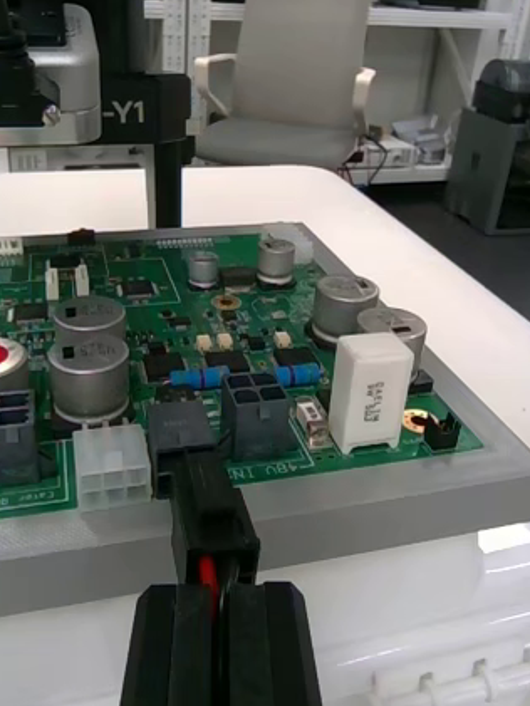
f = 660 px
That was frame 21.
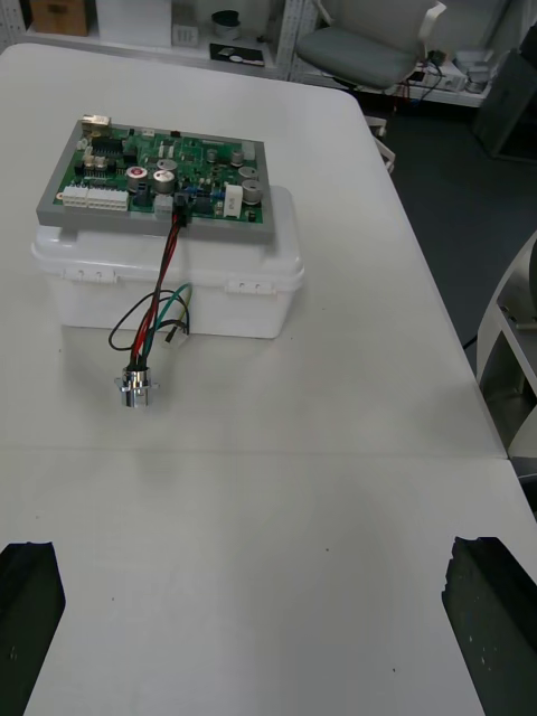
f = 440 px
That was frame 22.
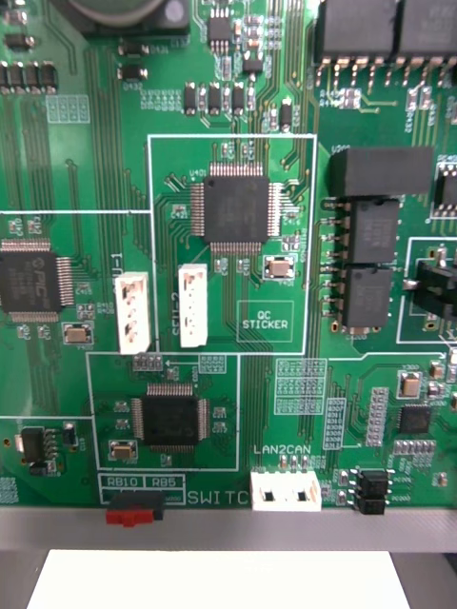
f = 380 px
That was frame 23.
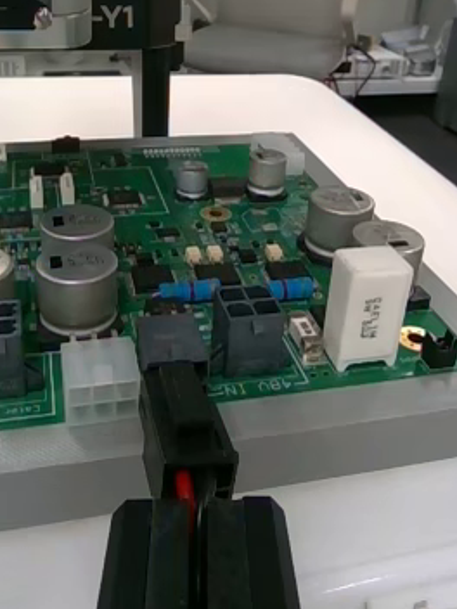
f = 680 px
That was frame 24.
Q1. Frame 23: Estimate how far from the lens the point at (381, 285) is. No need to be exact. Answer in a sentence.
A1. That's 21 centimeters.

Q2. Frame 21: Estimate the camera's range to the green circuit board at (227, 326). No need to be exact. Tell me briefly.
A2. 20 centimeters.

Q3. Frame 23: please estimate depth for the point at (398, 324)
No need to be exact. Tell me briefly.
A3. 23 centimeters or so.

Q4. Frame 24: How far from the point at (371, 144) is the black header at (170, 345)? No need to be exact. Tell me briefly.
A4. About 59 centimeters.

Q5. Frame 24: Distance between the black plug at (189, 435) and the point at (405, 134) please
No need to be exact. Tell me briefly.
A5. Around 277 centimeters.

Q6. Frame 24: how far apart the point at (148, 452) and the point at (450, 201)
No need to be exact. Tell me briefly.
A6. Close to 52 centimeters.

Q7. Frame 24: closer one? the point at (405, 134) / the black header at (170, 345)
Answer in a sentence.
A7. The black header at (170, 345) is the nearer one.

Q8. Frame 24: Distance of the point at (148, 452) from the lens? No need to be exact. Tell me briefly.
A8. Depth: 12 centimeters.

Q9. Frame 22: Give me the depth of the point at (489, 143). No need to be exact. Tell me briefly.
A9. Somewhere near 251 centimeters.

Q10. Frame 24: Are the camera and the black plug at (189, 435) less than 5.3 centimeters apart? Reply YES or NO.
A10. NO.

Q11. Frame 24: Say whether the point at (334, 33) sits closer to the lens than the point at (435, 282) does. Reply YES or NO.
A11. NO.

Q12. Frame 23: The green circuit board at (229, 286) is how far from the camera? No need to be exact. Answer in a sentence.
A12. Its depth is about 22 centimeters.

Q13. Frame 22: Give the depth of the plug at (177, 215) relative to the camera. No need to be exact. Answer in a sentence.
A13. It's roughly 36 centimeters from the lens.

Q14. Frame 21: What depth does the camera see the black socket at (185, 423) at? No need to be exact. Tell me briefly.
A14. Estimated at 14 centimeters.

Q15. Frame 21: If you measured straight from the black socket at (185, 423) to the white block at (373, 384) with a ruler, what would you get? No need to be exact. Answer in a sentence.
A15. I get 4 centimeters.

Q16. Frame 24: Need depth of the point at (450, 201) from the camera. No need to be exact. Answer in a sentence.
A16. The depth is 58 centimeters.

